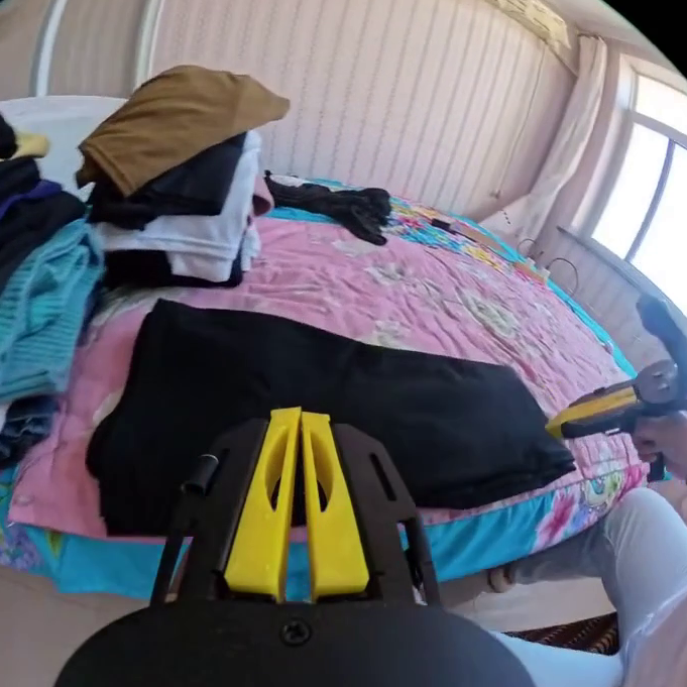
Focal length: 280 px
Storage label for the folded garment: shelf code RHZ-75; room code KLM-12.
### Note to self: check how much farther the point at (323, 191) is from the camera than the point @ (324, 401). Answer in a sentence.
Behind the point @ (324, 401), at a greater camera distance, sits the point at (323, 191), by 102.0 cm.

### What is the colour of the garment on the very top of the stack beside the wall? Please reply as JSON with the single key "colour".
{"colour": "brown"}

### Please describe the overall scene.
The photo shows a room in which laundry is being folded on a bed with a patterned cover. Piles of folded garments stand on the left, and a dark garment lies folded in front of the camera. A person holding a gripper is partly visible on the right, near a bright window.

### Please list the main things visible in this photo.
Bed, stacks of clothes, grippers, window, curtain, person's leg

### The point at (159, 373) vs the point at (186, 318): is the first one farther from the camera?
no

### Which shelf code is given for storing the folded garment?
The shelf code for the folded garment is RHZ-75.

